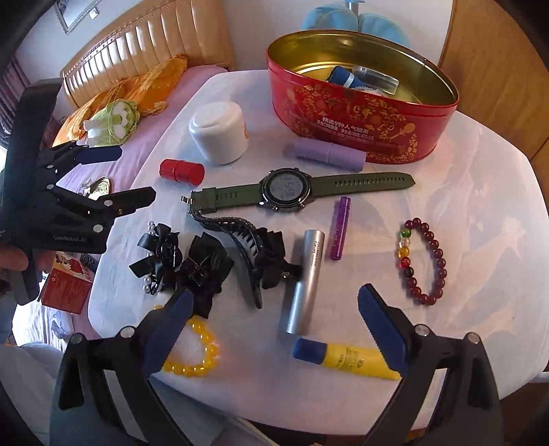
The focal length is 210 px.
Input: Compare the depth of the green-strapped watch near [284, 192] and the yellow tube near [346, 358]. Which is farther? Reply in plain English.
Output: The green-strapped watch.
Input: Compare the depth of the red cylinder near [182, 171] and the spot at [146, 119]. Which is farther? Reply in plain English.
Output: The spot at [146, 119].
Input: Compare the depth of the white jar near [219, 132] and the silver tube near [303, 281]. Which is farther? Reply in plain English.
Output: The white jar.
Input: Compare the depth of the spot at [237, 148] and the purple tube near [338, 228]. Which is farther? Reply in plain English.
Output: The spot at [237, 148].
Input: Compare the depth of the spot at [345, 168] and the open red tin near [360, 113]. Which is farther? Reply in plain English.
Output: The spot at [345, 168].
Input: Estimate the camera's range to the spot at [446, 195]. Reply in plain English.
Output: The depth is 185 millimetres.
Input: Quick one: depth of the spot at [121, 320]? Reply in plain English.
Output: It's 167 millimetres away.
